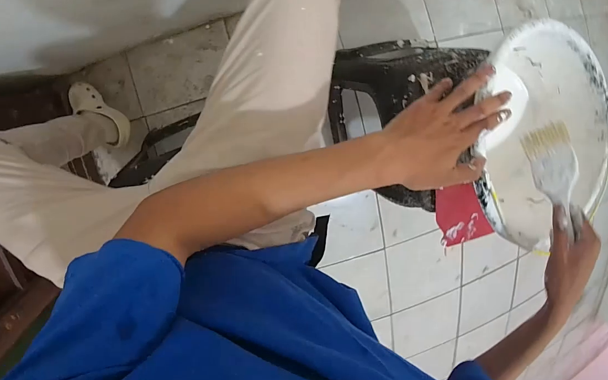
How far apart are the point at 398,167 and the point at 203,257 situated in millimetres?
224

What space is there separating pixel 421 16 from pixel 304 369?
1.03 meters

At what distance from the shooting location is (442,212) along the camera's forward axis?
0.57 m

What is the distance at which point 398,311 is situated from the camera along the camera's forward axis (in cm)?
124.1

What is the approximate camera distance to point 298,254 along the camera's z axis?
44.9 centimetres

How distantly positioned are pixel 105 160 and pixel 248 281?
0.86 meters

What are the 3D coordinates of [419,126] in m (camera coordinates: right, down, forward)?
(0.118, -0.061, 0.326)

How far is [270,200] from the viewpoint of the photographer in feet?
0.96

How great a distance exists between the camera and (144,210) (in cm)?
28.6

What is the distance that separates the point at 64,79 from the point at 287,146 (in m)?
0.84

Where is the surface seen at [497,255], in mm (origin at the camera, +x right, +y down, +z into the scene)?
(820, 294, 1242)

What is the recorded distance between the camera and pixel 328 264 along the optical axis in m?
1.15

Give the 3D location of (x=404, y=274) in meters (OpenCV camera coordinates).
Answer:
(0.372, 0.312, 1.183)

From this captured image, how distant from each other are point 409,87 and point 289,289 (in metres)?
0.37

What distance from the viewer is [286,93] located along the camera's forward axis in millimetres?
363

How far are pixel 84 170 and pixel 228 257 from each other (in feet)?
2.44

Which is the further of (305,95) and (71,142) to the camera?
(71,142)

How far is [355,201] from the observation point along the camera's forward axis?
1.08 metres

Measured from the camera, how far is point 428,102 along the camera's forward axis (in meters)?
0.34
